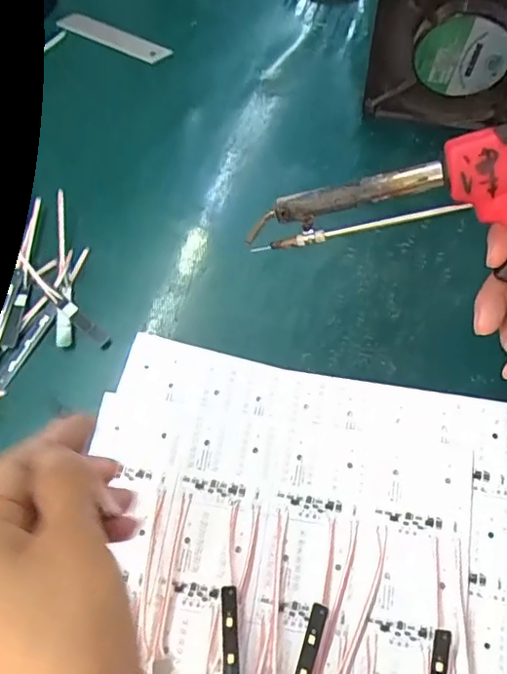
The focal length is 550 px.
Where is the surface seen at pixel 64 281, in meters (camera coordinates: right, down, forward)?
(-0.130, -0.038, 0.380)

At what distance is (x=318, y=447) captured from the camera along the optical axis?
1.071ft

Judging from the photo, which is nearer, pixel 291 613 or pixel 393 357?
pixel 291 613

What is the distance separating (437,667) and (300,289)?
0.234 metres

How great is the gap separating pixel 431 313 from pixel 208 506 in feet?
0.626

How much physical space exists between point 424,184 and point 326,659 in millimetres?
250

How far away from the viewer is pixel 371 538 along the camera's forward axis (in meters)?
0.306

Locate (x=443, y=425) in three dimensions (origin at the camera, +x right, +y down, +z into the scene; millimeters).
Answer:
(115, 53, 327)

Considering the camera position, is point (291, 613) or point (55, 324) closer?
point (291, 613)

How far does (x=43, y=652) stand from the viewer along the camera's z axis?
160 mm

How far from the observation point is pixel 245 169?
16.18 inches

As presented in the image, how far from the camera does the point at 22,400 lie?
1.171 feet

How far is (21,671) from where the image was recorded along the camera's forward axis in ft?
0.523

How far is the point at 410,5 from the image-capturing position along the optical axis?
331mm

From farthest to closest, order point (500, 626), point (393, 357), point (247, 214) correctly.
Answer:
point (247, 214)
point (393, 357)
point (500, 626)

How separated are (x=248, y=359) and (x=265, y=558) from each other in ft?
0.395

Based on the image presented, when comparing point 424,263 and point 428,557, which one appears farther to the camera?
point 424,263

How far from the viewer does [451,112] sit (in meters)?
0.401

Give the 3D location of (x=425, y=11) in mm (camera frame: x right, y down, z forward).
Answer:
(104, -196, 331)

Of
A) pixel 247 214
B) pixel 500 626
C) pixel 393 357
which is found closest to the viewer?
pixel 500 626

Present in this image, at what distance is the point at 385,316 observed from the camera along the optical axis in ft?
1.197

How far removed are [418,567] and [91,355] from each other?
0.241m

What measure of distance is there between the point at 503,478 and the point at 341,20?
14.97 inches
